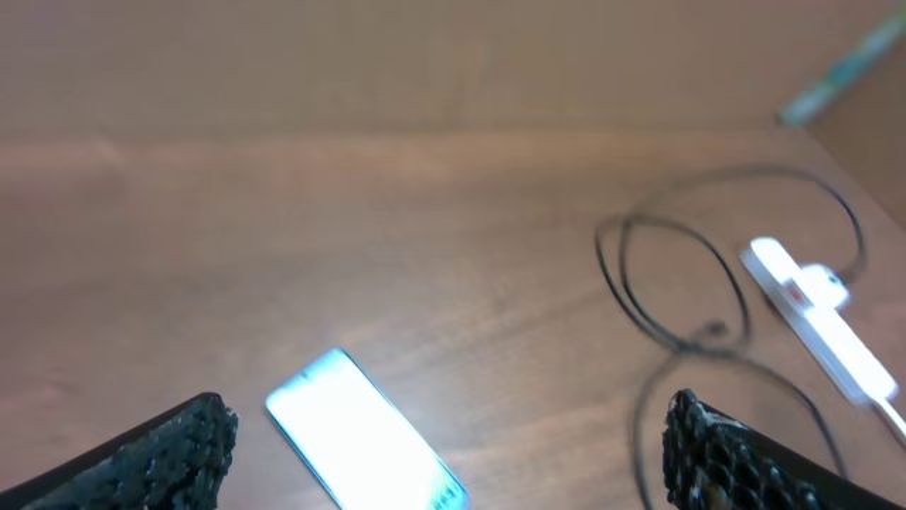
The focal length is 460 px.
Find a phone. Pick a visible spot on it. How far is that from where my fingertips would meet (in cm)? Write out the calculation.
Where the fingertips would meet: at (449, 418), depth ≈ 9.5 cm
Phone: at (378, 469), depth ≈ 34.6 cm
Forward = object depth - fingertip depth = 34.6 - 9.5 = 25.1 cm
Right of the fingertips ≈ -5.6 cm
Down from the fingertips ≈ 12.8 cm
Straight-line distance = √(forward² + right² + down²) = √(25.1² + (-5.6)² + 12.8²) = 28.7 cm
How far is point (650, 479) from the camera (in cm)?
40.6
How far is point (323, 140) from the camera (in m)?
0.53
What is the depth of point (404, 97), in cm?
54.1
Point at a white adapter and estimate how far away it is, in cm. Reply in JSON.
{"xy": [807, 291], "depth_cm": 52.9}
